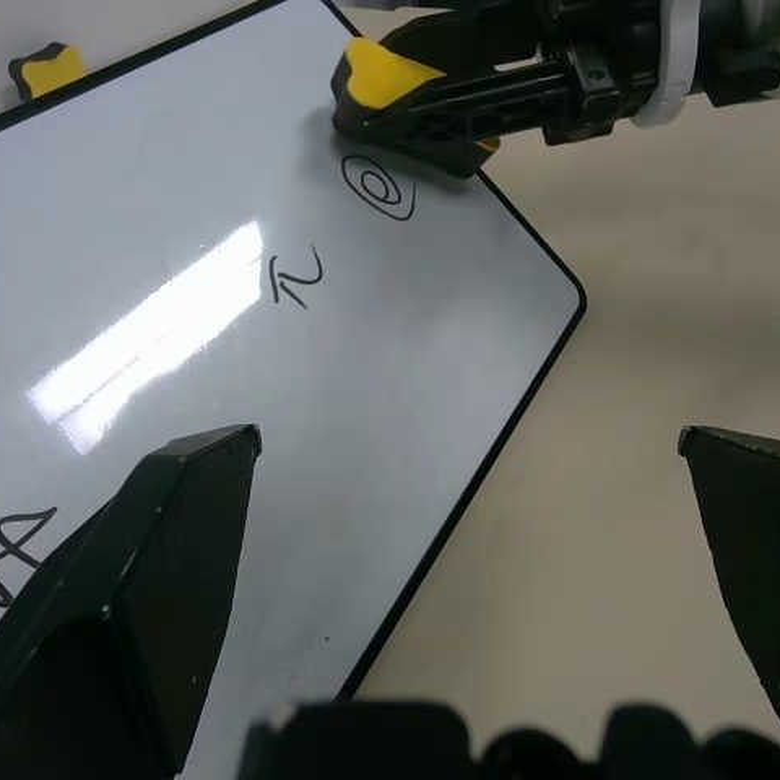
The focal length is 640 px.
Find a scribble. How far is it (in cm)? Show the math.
Pixel: (368, 179)
Opposite edges: (342, 167), (415, 207)
Apparent size = sqrt((415 - 342)^2 + (207 - 167)^2) = 83 px
Real size ≈ 3.5 cm
Depth = focal length * real size / apparent size = 640 * 3.5 / 83 = 27.0 cm
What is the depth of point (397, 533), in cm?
24.9
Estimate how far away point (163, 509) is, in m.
0.067
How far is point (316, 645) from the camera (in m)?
0.223
